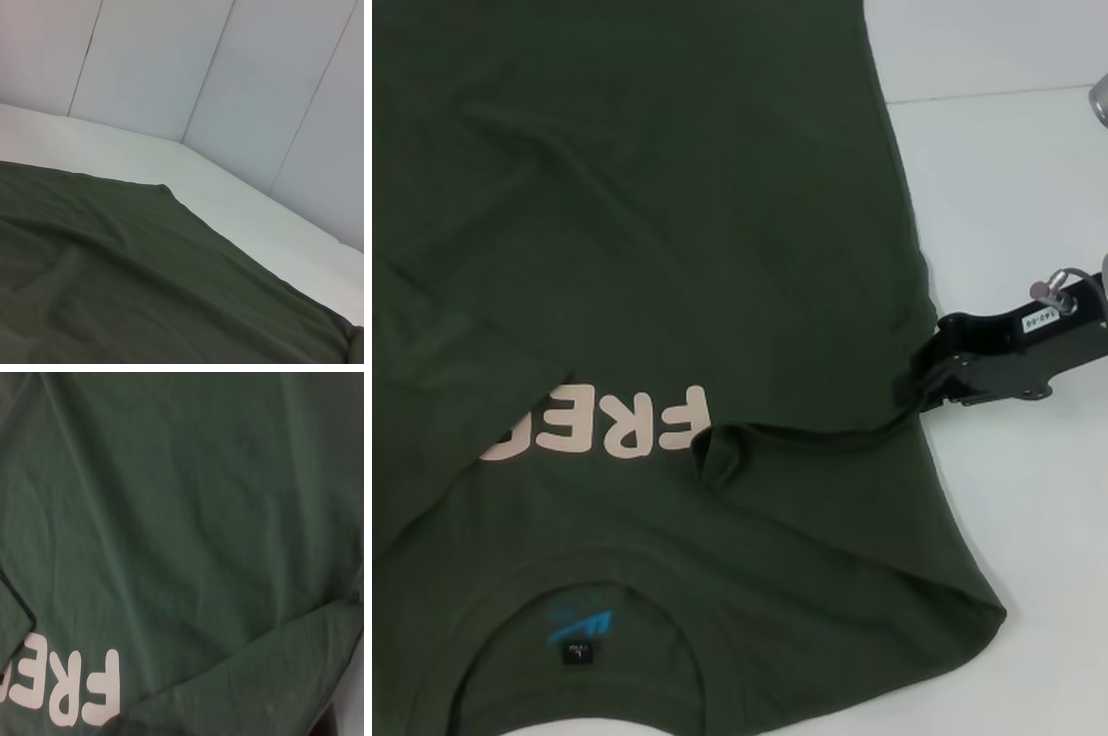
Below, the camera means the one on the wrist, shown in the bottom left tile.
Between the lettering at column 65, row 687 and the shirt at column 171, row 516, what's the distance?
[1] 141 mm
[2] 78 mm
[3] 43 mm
[1] 141 mm
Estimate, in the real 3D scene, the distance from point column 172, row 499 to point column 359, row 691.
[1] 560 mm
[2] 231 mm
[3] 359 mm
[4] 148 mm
[4] 148 mm
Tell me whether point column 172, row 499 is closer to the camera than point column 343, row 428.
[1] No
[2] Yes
[1] No
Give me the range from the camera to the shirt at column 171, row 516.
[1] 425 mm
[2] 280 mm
[2] 280 mm
